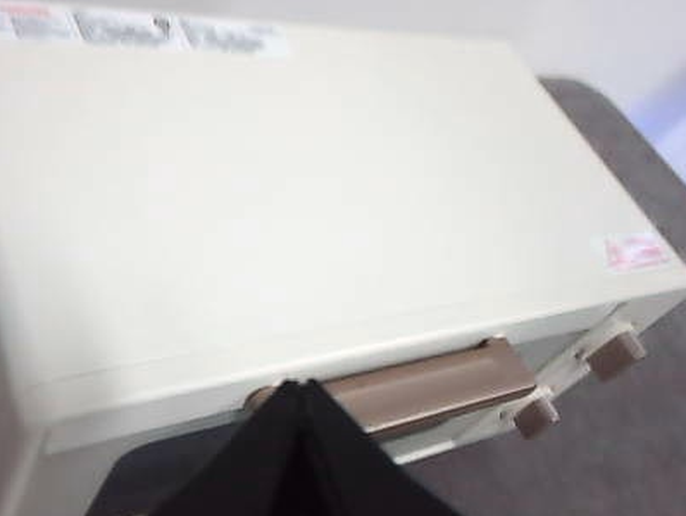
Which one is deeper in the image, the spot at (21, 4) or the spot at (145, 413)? spot at (21, 4)
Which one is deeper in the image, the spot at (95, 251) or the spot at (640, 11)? spot at (640, 11)
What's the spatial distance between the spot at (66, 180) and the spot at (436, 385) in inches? 6.7
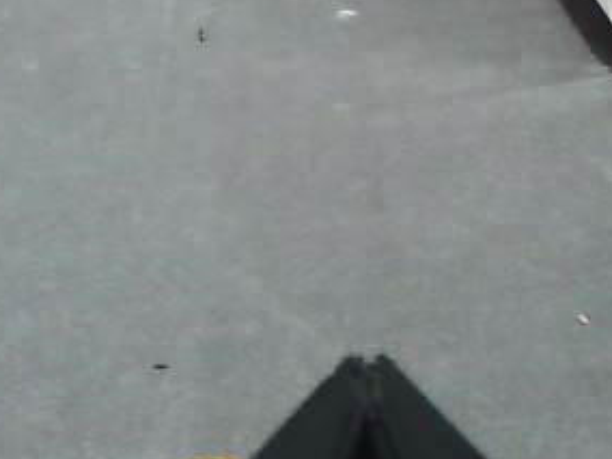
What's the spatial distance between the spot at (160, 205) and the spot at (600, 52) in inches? 8.5
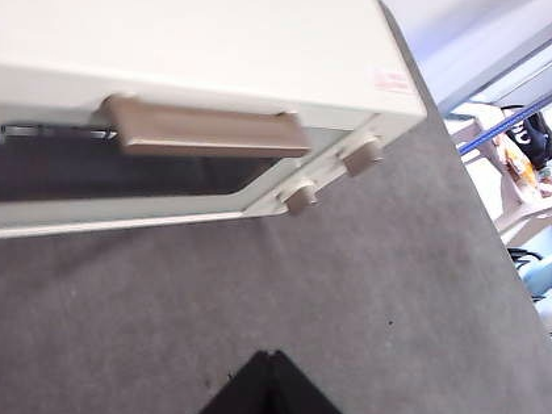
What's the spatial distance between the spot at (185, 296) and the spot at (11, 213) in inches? 6.6
